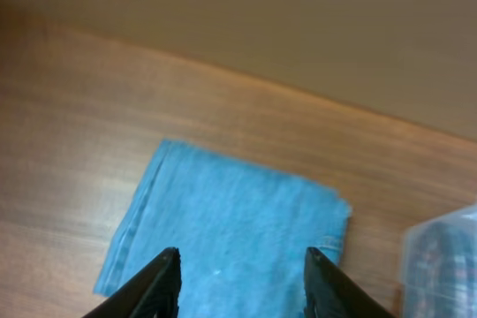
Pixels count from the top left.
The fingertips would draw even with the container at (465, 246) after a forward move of 0.112 meters.
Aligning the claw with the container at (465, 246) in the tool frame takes 0.186 meters to the right and 0.098 meters down.
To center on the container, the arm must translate right.
